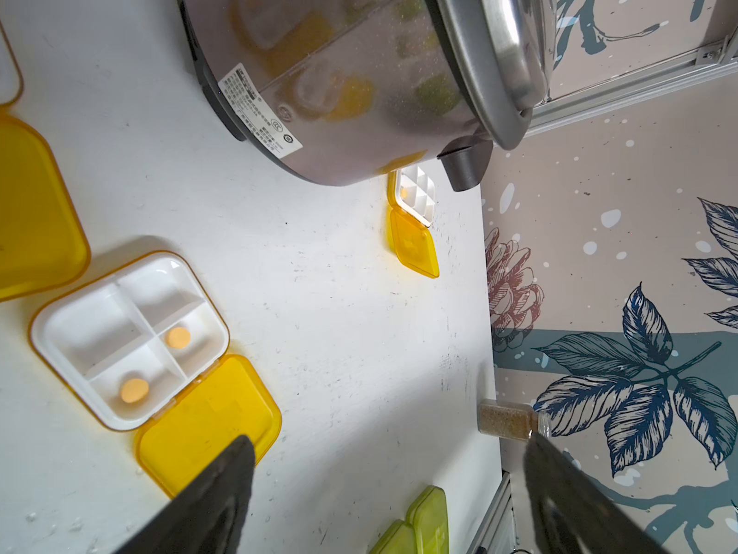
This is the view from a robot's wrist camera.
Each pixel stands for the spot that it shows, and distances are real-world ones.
The straight-line distance between pixel (303, 187) and pixel (391, 352) is 197mm.
The direct distance between pixel (120, 203) and pixel (436, 47) works out to 175mm.
Pixel (391, 352) has a depth from the camera of 363mm.
Along the camera's viewing axis, pixel (421, 87) is 142mm out.
Pixel (482, 265) and pixel (421, 87) sit about 552mm from each other.
Checking pixel (482, 265) against pixel (120, 203), the farther from the camera turns out to be pixel (482, 265).
In the depth comparison of pixel (436, 47) and pixel (303, 187), the closer one is pixel (436, 47).
Pixel (368, 518) lies at roughly 313mm from the camera.
